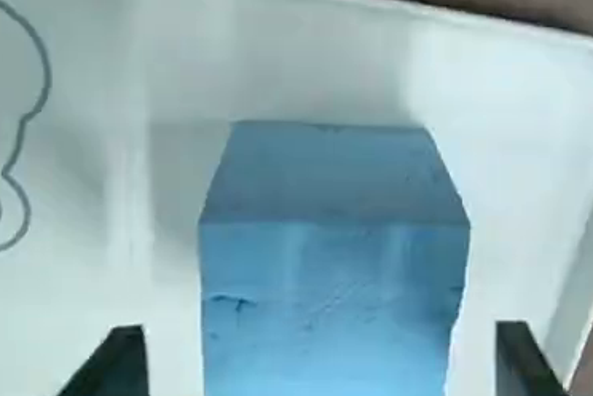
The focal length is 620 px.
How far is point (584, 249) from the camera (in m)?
0.232
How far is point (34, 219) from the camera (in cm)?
21.3
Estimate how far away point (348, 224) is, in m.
0.156
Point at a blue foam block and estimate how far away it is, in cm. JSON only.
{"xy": [332, 265], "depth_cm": 15.8}
